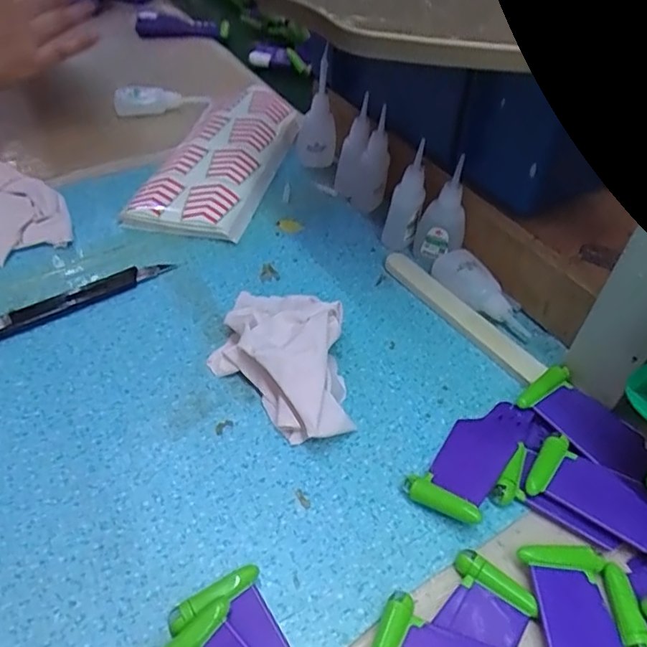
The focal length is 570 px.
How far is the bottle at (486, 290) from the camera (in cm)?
41.7
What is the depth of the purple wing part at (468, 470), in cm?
32.4
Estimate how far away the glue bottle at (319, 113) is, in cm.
51.6
